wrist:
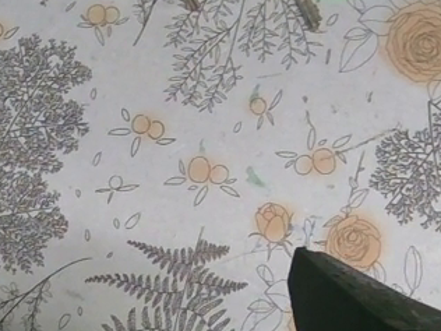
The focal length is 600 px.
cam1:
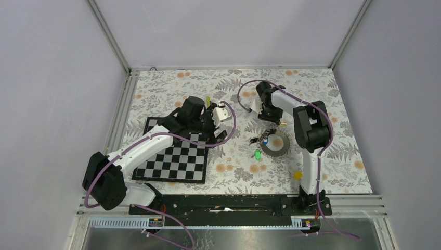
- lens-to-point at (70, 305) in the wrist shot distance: 28.6 cm
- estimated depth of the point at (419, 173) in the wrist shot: 30.9 cm
